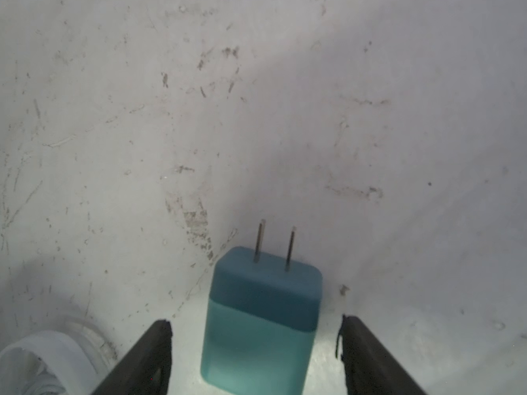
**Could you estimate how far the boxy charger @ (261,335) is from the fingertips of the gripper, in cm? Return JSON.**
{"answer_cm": 0.3}

